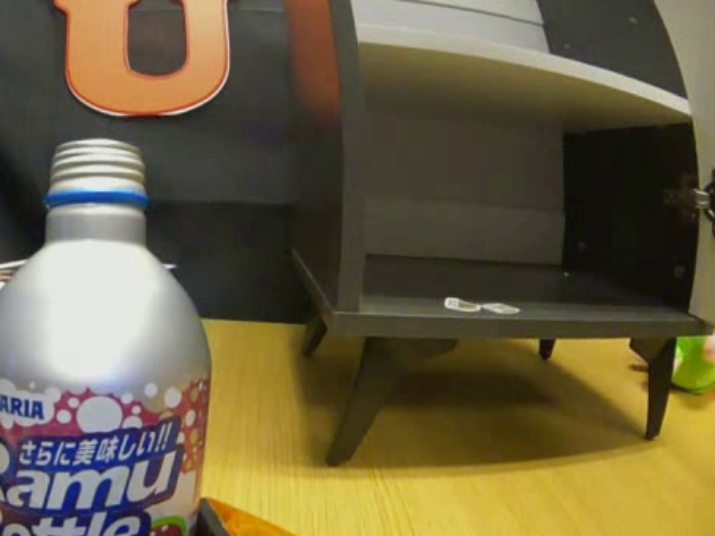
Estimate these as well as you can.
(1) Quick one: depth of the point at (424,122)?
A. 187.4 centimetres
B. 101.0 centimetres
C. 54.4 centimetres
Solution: C
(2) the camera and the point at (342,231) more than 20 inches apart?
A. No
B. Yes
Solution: A
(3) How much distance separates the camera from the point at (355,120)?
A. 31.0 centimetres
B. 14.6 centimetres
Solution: A
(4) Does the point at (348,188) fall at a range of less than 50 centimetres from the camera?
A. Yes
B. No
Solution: A
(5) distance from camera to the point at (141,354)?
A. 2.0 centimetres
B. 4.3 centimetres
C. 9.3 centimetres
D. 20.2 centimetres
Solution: C
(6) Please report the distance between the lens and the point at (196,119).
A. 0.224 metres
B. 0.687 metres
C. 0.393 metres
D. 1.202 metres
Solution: B
